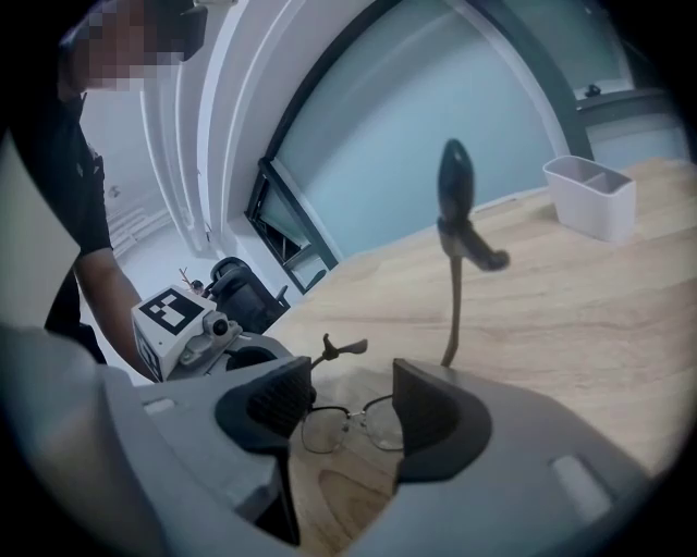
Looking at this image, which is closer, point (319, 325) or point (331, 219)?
point (319, 325)

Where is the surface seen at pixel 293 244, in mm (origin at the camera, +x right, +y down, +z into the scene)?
(-788, -457, 2253)

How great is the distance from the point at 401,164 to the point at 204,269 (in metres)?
3.222

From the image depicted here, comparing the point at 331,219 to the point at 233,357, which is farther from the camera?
the point at 331,219

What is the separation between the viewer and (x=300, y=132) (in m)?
0.949

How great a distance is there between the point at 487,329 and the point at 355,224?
1165 mm

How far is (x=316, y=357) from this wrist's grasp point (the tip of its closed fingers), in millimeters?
185

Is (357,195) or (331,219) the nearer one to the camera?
(357,195)

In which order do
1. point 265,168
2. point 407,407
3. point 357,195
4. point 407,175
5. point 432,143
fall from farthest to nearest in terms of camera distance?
1. point 265,168
2. point 357,195
3. point 407,175
4. point 432,143
5. point 407,407

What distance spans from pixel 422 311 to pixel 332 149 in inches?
45.20

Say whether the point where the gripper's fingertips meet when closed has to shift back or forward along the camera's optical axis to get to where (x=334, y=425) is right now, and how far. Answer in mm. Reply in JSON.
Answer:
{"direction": "forward", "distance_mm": 29}

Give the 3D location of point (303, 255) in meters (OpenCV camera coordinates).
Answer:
(-0.528, -0.245, 1.857)

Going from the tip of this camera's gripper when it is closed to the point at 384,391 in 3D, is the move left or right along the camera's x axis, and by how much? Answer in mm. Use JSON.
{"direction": "right", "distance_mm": 44}

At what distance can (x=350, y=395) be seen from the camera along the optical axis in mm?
162

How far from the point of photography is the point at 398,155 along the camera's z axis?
2.445ft

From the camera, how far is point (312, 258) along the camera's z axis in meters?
1.804

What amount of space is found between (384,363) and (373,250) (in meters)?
0.560

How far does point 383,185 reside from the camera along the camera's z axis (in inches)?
35.35

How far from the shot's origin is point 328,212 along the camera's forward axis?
4.237 ft

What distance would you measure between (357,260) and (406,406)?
63.0cm

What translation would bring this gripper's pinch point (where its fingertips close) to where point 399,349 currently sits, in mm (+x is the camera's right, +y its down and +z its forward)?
(67, 35, 76)

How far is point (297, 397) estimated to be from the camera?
7.8 centimetres

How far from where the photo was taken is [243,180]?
1328 millimetres

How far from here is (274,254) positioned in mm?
2140

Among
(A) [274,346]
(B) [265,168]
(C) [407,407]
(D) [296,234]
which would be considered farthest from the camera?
(D) [296,234]

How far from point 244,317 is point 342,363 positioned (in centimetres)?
76.8

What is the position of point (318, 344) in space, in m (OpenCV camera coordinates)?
(-0.058, 0.130, 0.297)
